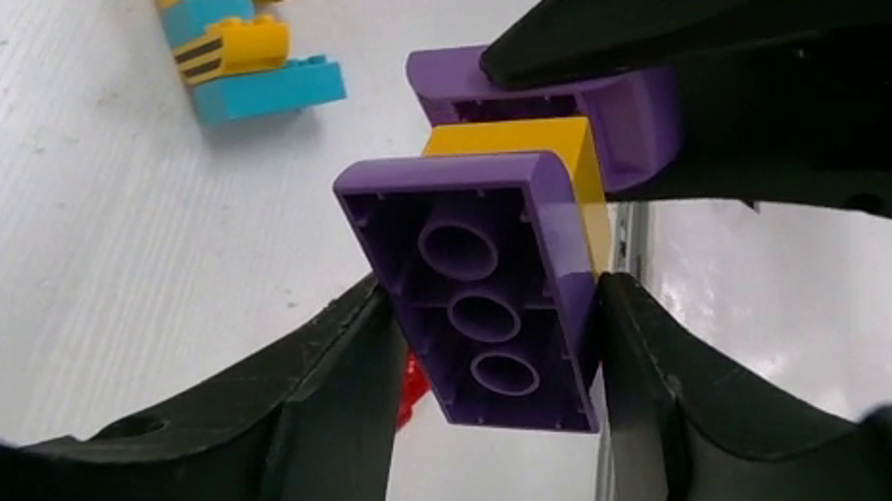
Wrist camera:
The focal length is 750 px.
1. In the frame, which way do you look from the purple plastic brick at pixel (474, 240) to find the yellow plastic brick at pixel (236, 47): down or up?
up
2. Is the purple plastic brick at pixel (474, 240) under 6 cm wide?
yes
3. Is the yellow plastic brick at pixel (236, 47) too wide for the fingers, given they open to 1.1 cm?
yes
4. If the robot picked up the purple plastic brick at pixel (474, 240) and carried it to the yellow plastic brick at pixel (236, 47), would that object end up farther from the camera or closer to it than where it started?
farther
